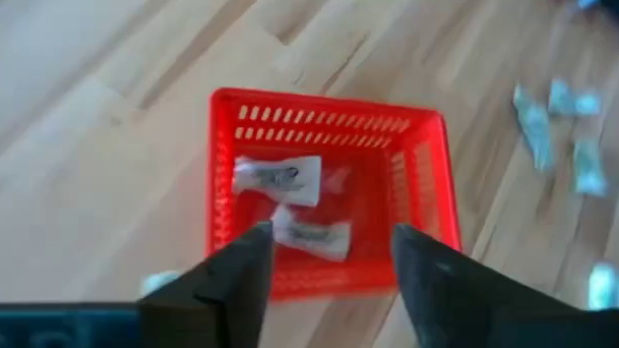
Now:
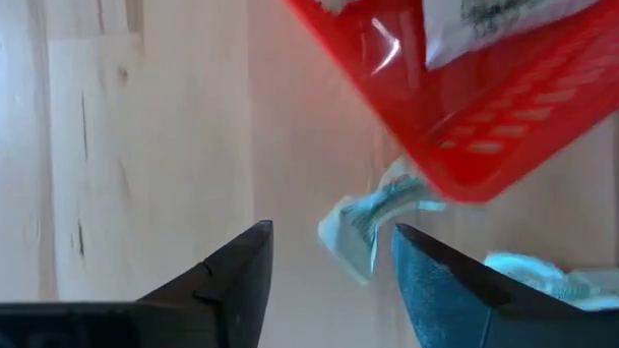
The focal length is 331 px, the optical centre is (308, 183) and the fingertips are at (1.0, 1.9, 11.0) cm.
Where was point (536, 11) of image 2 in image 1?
[314, 247]
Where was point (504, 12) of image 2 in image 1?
[301, 238]
